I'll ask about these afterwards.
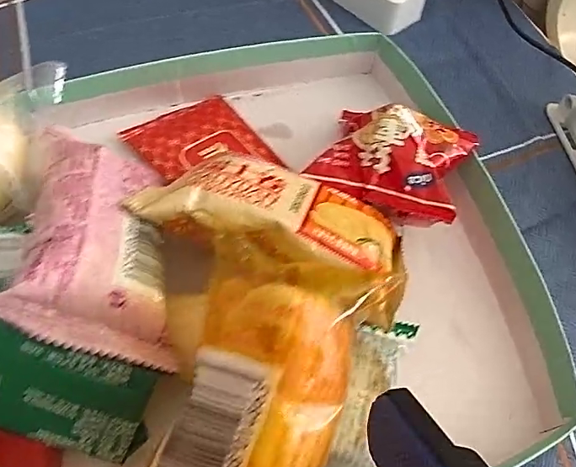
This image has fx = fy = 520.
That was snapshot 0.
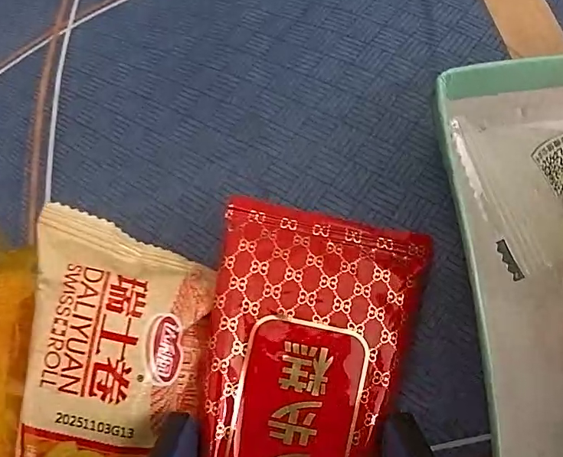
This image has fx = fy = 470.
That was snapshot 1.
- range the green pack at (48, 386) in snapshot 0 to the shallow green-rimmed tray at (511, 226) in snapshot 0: 208 mm
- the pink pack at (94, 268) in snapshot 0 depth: 155 mm
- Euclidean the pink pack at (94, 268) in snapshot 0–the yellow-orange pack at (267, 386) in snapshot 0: 67 mm
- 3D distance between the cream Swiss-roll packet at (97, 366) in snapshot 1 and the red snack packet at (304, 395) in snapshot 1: 54 mm
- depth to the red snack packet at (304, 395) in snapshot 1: 114 mm
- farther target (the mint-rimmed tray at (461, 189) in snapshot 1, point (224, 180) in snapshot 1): point (224, 180) in snapshot 1
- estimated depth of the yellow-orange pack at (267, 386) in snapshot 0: 133 mm
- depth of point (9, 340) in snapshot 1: 120 mm
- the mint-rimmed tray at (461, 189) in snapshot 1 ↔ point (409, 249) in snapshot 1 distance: 31 mm
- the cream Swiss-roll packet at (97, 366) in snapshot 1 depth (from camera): 111 mm
